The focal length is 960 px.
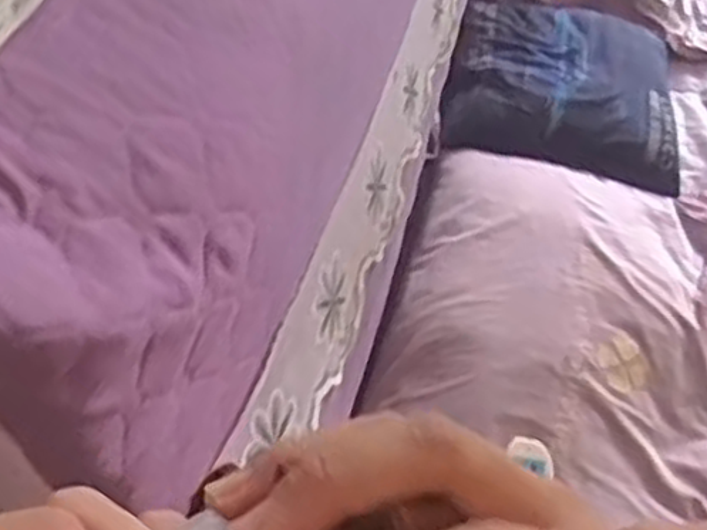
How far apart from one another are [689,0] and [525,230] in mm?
671

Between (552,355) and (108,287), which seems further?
(552,355)

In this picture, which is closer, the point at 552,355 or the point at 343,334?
the point at 343,334

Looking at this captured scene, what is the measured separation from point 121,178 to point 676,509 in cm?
75.4

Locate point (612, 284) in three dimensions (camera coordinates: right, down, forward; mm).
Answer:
(313, 25, 1163)

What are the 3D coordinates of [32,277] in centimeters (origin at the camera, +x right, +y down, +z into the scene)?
(-16.1, 0.7, 48.2)

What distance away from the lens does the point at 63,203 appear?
1.718 ft

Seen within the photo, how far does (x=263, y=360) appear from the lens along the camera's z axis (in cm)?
77.7

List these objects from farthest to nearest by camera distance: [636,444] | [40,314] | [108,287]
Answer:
[636,444] > [108,287] > [40,314]

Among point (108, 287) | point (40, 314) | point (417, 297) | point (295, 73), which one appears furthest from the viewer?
point (417, 297)

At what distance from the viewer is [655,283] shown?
119.5cm

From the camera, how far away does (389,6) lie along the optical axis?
1030mm

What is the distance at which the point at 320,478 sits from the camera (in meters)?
0.215

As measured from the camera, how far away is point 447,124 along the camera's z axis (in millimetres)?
1394

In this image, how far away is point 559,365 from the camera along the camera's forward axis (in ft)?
3.548

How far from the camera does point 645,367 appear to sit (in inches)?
44.26

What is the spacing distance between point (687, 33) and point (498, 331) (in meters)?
0.784

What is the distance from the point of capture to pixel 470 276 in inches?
46.46

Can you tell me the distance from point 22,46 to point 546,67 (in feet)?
3.413

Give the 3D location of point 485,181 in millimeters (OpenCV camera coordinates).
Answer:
(178, -112, 1299)

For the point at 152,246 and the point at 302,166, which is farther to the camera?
the point at 302,166

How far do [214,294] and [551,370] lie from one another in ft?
1.775

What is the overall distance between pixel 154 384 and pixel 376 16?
1.719 feet
